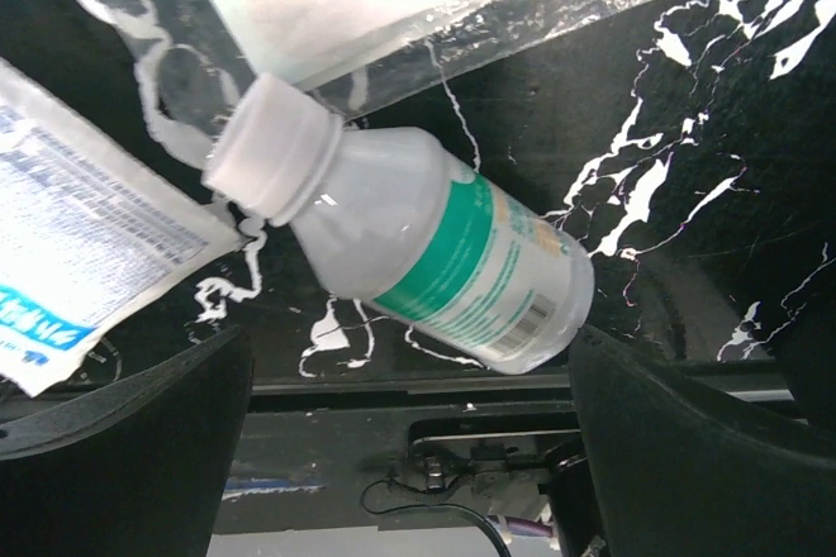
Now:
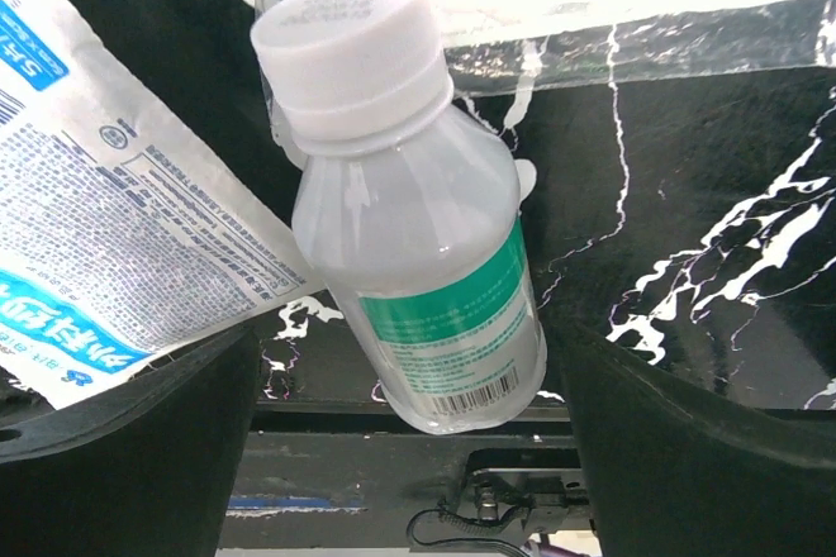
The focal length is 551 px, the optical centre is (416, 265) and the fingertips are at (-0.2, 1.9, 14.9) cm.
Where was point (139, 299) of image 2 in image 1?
[70, 275]
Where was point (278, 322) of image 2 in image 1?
[196, 305]
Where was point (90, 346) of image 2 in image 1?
[39, 324]
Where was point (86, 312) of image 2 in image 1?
[29, 291]
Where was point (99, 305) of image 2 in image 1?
[38, 284]
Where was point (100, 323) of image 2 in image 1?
[43, 301]
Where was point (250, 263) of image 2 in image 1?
[152, 230]
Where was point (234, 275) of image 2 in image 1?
[144, 244]
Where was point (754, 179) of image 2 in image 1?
[594, 139]
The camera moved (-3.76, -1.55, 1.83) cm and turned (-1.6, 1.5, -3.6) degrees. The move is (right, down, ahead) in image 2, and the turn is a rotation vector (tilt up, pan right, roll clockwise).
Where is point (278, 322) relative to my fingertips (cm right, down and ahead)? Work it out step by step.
Match in image 1: (196, 305)
Lens distortion: small
Corrected for the turn = (196, 305) rotated by (1.6, -1.5, 3.6) degrees = (178, 275)
Shift in x = 178 - 278 = -100 px
Pixels from centre = 178 - 416 = -238 px
Depth = (focal length * move right - pixels from centre * move ahead) / shift = (551 * (-3.76) - (-238) * 1.83) / (-100) = (-2071.76 - (-435.54)) / (-100) = -1636.22 / (-100) = 16.4 cm
Right of the camera = (x - centre x) * depth / focal length = (278 - 416) * 16.4 / 551 = -4.1 cm
Down from the camera = (y - centre y) * depth / focal length = (322 - 265) * 16.4 / 551 = 1.7 cm
From the fingertips = (right, down, depth) - fingertips = (-4.1, 1.7, 16.4) - (-0.2, 1.9, 14.9) = (-3.9, -0.2, 1.5) cm
If I closed now, would that point be between the fingertips? maybe
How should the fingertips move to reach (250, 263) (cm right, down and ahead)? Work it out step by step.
Match in image 1: (152, 230)
Lens distortion: small
Corrected for the turn = (152, 230) rotated by (1.6, -1.5, 3.6) degrees = (137, 197)
Shift in x = 137 - 250 = -113 px
Pixels from centre = 137 - 416 = -279 px
Depth = (focal length * move right - pixels from centre * move ahead) / shift = (551 * (-3.76) - (-279) * 1.83) / (-113) = (-2071.76 - (-510.57)) / (-113) = -1561.19 / (-113) = 13.8 cm
Right of the camera = (x - centre x) * depth / focal length = (250 - 416) * 13.8 / 551 = -4.2 cm
Down from the camera = (y - centre y) * depth / focal length = (263 - 265) * 13.8 / 551 = -0.1 cm
From the fingertips = (right, down, depth) - fingertips = (-4.2, -0.1, 13.8) - (-0.2, 1.9, 14.9) = (-4.0, -2.0, -1.1) cm
If I closed now, would that point be between the fingertips? no
